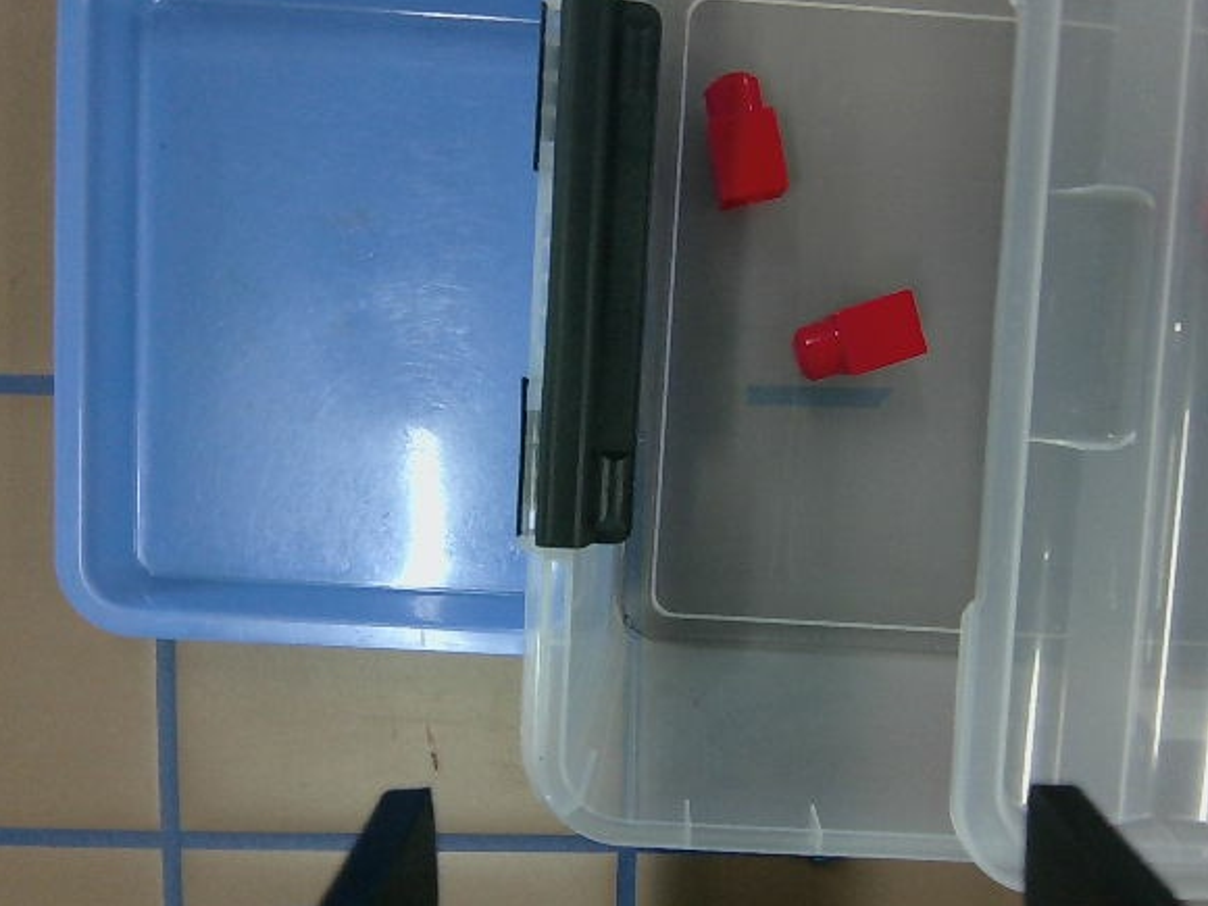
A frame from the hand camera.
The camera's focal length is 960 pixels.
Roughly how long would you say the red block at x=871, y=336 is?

5.9 cm

